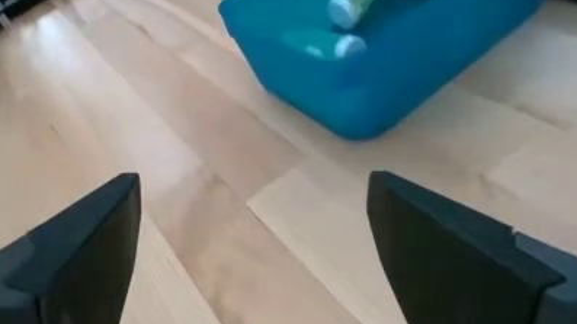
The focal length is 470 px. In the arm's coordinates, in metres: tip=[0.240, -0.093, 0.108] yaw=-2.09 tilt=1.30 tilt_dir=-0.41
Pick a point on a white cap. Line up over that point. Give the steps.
White cap: pixel (345, 13)
Where the gripper would land: below the image
Error right in the image ≈ 0.050 m
Error up in the image ≈ 0.245 m
Image right, in the arm's axes = (cos(yaw), sin(yaw)) = (cos(-2.09), sin(-2.09)) = (-0.496, -0.868)
Image up, in the arm's axes = (-sin(yaw), cos(yaw)) = (0.868, -0.496)
Move = error right · image right + error up · image up = 0.050 · (-0.496, -0.868) + 0.245 · (0.868, -0.496) = (0.188, -0.165) m
New position = tip + move = (0.240, -0.093) + (0.188, -0.165) = (0.428, -0.258) m
Distance to move = √(0.188² + (-0.165)²) = 0.250 m
Lined up to begin with (within 0.02 m)? 0.250 ≥ 0.02, so no
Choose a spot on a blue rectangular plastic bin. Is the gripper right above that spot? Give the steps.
Blue rectangular plastic bin: pixel (429, 34)
Where the gripper would land: below the image
Error right in the image ≈ 0.080 m
Error up in the image ≈ 0.148 m
Image right, in the arm's axes = (cos(yaw), sin(yaw)) = (cos(-2.09), sin(-2.09)) = (-0.496, -0.868)
Image up, in the arm's axes = (-sin(yaw), cos(yaw)) = (0.868, -0.496)
Move = error right · image right + error up · image up = 0.080 · (-0.496, -0.868) + 0.148 · (0.868, -0.496) = (0.089, -0.143) m
New position = tip + move = (0.240, -0.093) + (0.089, -0.143) = (0.329, -0.236) m
Distance to move = √(0.089² + (-0.143)²) = 0.168 m
Lined up (within 0.02 m)? 0.168 ≥ 0.02, so no
